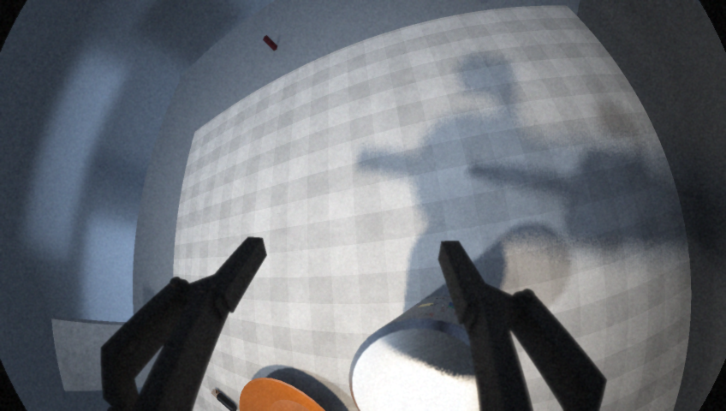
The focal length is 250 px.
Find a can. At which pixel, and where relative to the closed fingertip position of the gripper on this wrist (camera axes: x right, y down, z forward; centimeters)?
(416, 363), offset (3.0, 5.2, -1.1)

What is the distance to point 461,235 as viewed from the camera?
0.663 feet

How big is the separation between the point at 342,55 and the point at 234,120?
235mm

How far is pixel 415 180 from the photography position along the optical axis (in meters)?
0.232

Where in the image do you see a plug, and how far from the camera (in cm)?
(223, 400), 24.6 cm

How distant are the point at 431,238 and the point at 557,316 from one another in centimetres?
14.0

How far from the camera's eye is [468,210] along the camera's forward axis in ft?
0.671

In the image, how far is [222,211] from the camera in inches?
13.49

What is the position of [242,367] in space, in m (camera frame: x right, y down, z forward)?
(-0.166, 0.224, 0.258)

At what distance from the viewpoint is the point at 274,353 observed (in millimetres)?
245

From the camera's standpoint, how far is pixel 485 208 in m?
0.199

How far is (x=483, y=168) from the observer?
208 mm

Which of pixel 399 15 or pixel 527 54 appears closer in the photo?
pixel 527 54

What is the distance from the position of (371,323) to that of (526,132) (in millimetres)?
238

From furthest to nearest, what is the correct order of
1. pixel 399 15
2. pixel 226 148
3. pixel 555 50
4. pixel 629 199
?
pixel 399 15
pixel 226 148
pixel 555 50
pixel 629 199

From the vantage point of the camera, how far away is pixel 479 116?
220 mm

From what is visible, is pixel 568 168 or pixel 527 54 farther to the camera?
pixel 527 54

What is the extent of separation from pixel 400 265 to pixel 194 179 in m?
0.434

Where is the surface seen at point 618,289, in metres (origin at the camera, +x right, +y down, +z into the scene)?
(0.230, 0.076, 0.124)
